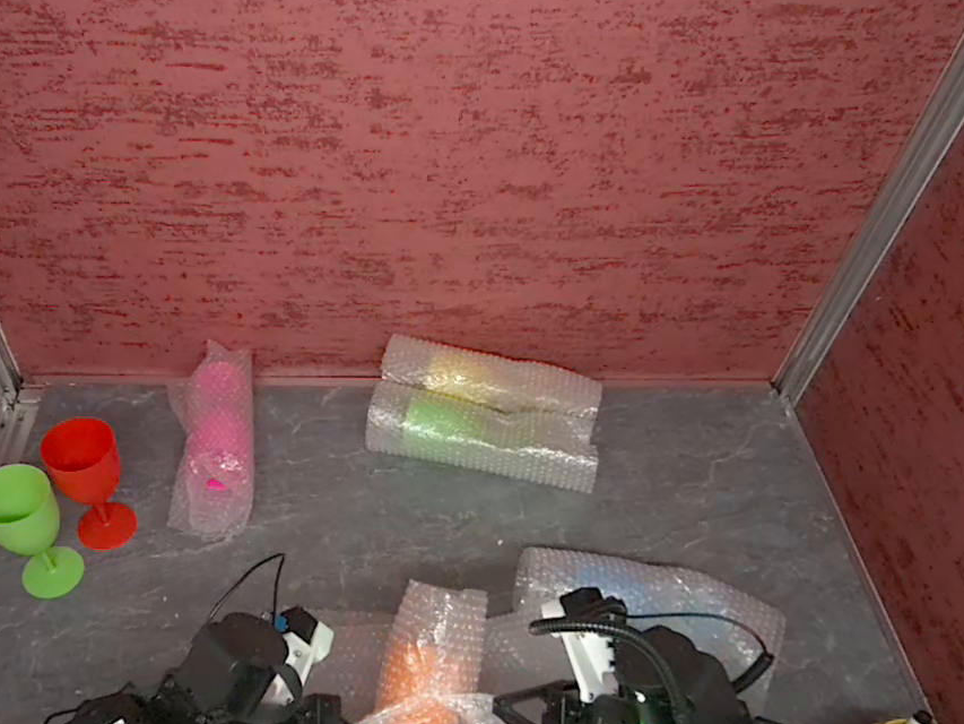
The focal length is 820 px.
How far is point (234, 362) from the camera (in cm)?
115.5
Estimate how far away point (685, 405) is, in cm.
121.9
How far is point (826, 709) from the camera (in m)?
0.923
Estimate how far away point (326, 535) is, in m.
1.062
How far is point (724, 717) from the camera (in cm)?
57.2
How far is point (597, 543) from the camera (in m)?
1.055
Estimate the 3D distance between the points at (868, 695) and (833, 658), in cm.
5.2
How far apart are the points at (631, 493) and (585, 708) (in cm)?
50.8
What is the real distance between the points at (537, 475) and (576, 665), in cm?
43.3
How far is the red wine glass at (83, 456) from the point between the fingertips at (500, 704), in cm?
54.6
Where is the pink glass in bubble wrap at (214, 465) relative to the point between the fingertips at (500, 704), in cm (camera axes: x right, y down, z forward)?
-31.5, -21.9, 27.5
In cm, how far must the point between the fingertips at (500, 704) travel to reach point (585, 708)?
10.7
